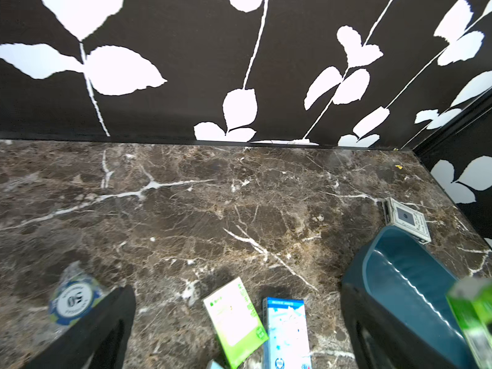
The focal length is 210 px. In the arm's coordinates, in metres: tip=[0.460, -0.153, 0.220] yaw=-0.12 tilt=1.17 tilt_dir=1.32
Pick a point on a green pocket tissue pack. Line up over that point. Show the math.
Green pocket tissue pack: at (241, 333)
Spot straight below the gripper: (194, 334)
Error right in the image ~ 0.051 m
Error up in the image ~ 0.000 m
Image right, in the arm's axes = (cos(yaw), sin(yaw)) = (cos(-0.12), sin(-0.12)) = (0.993, -0.120)
Image up, in the arm's axes = (-sin(yaw), cos(yaw)) = (0.120, 0.993)
Move = error right * image right + error up * image up = 0.051 * (0.993, -0.120) + 0.000 * (0.120, 0.993) = (0.051, -0.006) m
New position = tip + move = (0.460, -0.153) + (0.051, -0.006) = (0.511, -0.159) m
Distance to move = sqrt(0.051**2 + (-0.006)**2) = 0.051 m
Lined up to begin with (within 0.02 m)? 0.051 >= 0.02, so no
